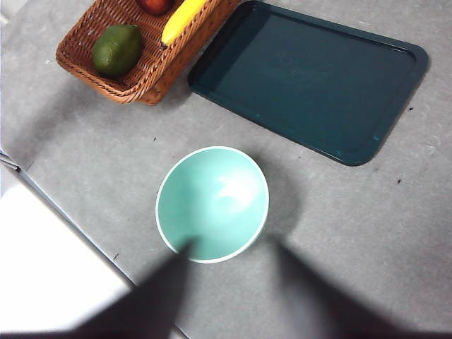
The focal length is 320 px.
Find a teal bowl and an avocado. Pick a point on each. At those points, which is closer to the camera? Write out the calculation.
Teal bowl: pixel (212, 203), depth ≈ 37.5 cm
Avocado: pixel (116, 49), depth ≈ 45.8 cm
Comparison: 37.5 < 45.8
Answer: teal bowl
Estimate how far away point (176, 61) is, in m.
0.428
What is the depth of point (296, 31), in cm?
42.8
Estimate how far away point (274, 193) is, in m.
0.360
